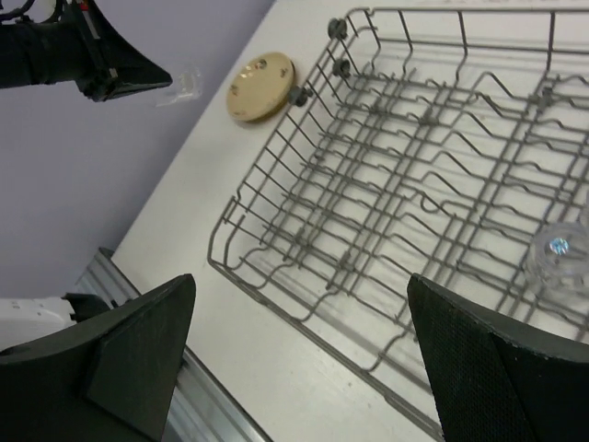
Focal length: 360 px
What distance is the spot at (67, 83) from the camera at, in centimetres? The camera is 64cm from the spot at (67, 83).
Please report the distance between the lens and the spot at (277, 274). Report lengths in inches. Its depth is about 21in.
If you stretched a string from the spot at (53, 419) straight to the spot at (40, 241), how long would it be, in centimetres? I'd say 79cm.
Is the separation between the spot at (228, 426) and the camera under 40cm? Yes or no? no
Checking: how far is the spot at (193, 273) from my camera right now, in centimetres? 63cm, roughly.
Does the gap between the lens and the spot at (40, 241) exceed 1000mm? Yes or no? no
